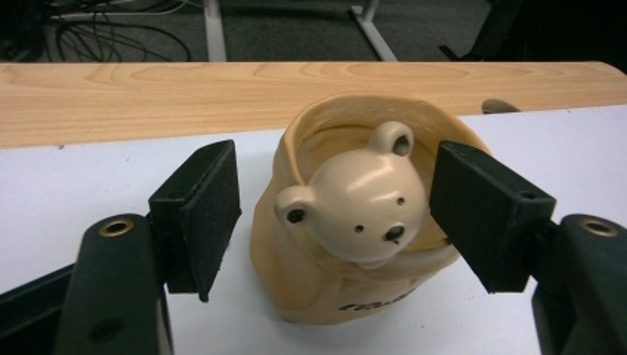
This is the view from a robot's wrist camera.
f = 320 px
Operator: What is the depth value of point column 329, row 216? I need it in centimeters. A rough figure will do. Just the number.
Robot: 7
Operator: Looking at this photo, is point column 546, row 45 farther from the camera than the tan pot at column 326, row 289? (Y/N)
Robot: Y.
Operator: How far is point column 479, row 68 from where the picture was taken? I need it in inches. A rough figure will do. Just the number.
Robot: 14
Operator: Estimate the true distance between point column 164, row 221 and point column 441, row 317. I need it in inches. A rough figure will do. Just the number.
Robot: 6
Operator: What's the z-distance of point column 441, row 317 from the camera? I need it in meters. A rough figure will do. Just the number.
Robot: 0.16
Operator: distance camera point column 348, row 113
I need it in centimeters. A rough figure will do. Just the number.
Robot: 12
